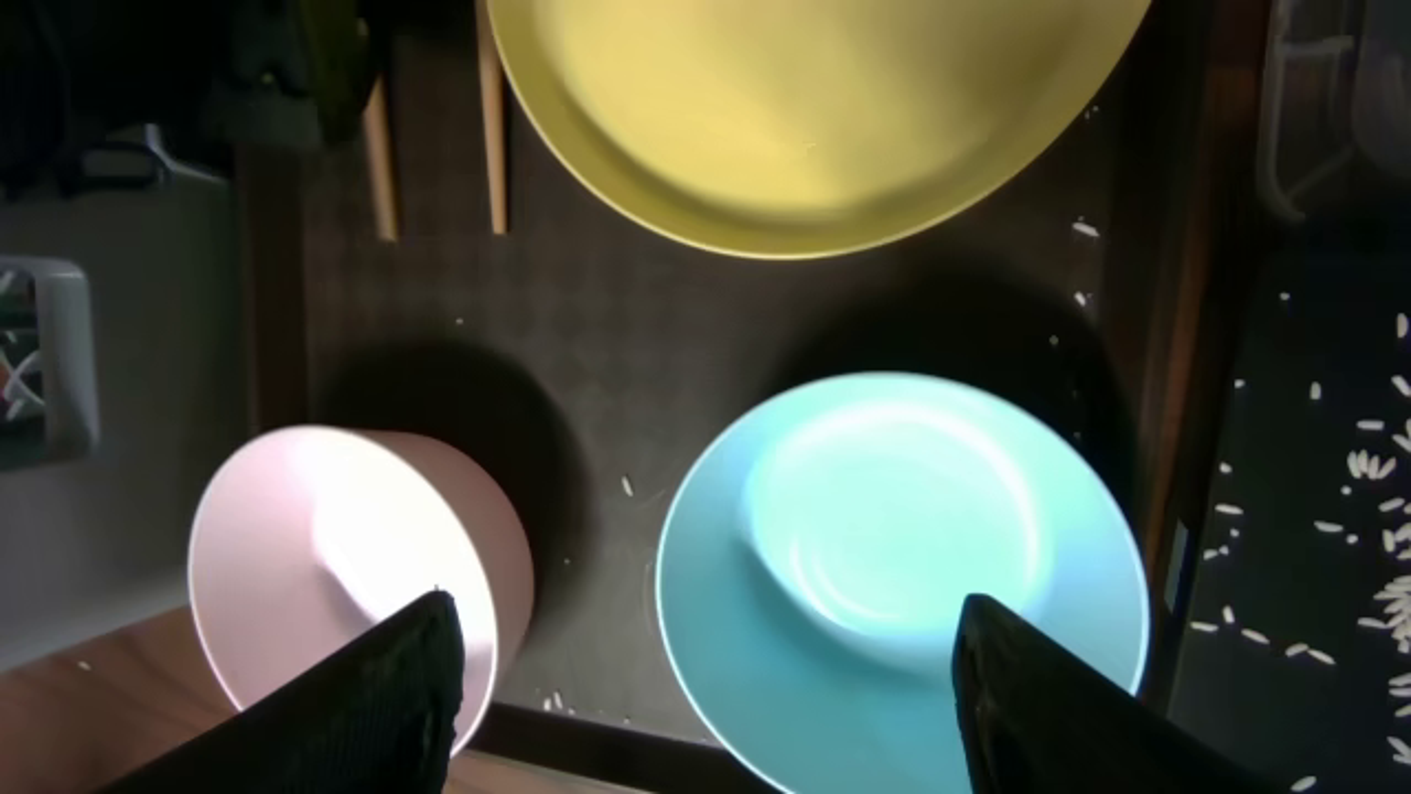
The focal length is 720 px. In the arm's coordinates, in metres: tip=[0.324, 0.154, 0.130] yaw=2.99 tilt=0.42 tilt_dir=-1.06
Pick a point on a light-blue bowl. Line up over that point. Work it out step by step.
Light-blue bowl: pixel (885, 497)
Where the gripper would land: (812, 464)
Offset right in the image ≈ 0.022 m
Offset up in the image ≈ -0.009 m
Image right, in the arm's axes = (cos(yaw), sin(yaw)) = (cos(2.99), sin(2.99)) = (-0.989, 0.151)
Image up, in the arm's axes = (-sin(yaw), cos(yaw)) = (-0.151, -0.989)
Move = offset right · image right + offset up · image up = 0.022 · (-0.989, 0.151) + (-0.009) · (-0.151, -0.989) = (-0.020, 0.012) m
Target = tip + move = (0.324, 0.154) + (-0.020, 0.012) = (0.304, 0.166) m
Length of the move = √((-0.020)² + 0.012²) = 0.023 m
Lined up before moving (within 0.02 m)? 0.023 ≥ 0.02, so no
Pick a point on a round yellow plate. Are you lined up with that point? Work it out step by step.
Round yellow plate: pixel (785, 129)
Where the gripper would land: (812, 464)
Offset right in the image ≈ -0.010 m
Offset up in the image ≈ 0.102 m
Image right, in the arm's axes = (cos(yaw), sin(yaw)) = (cos(2.99), sin(2.99)) = (-0.989, 0.151)
Image up, in the arm's axes = (-sin(yaw), cos(yaw)) = (-0.151, -0.989)
Move = offset right · image right + offset up · image up = -0.010 · (-0.989, 0.151) + 0.102 · (-0.151, -0.989) = (-0.006, -0.102) m
Target = tip + move = (0.324, 0.154) + (-0.006, -0.102) = (0.318, 0.052) m
Length of the move = √((-0.006)² + (-0.102)²) = 0.102 m
Lined up (within 0.02 m)? 0.102 ≥ 0.02, so no
